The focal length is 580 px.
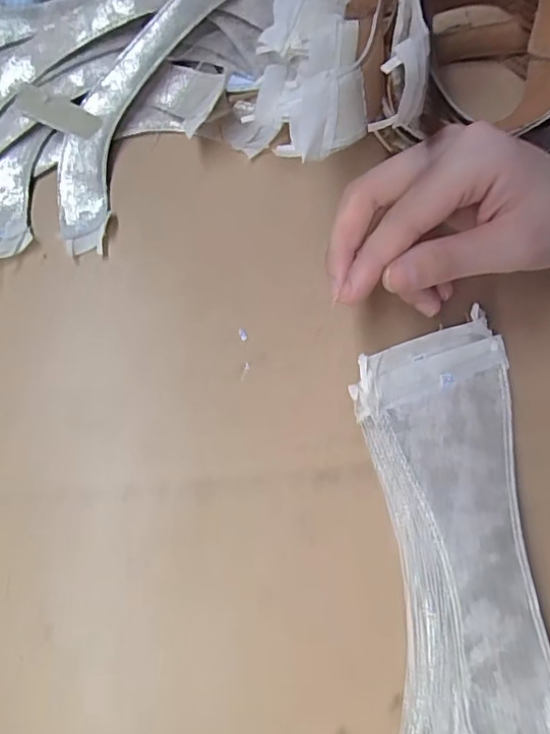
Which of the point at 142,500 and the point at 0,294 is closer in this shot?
the point at 142,500

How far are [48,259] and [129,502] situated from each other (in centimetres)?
14.4

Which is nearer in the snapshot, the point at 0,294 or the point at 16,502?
the point at 16,502

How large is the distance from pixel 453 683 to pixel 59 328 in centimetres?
25.1

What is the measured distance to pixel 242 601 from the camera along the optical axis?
0.28m

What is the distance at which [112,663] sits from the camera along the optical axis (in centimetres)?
27.5

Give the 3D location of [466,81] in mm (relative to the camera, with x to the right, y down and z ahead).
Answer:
(116, -174, 360)

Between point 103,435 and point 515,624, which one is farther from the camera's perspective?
point 103,435

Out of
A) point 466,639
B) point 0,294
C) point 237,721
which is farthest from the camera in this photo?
point 0,294

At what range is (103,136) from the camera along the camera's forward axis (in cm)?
32.3

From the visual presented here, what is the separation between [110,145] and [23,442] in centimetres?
17.4

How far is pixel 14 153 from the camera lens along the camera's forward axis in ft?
1.05

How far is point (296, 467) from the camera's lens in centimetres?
29.6

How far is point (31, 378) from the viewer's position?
308mm

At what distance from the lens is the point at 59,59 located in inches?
12.46

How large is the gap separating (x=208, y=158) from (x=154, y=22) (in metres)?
0.08

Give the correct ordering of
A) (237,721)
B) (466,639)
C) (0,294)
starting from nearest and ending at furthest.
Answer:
1. (466,639)
2. (237,721)
3. (0,294)

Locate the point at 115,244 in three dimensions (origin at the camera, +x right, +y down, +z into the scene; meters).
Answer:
(-0.091, -0.069, 0.322)

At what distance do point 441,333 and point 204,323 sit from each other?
0.402 ft

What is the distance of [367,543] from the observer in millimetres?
293

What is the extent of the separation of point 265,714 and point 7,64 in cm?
36.5

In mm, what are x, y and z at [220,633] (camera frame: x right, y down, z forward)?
(-27, 127, 280)

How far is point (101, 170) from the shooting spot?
1.071 ft
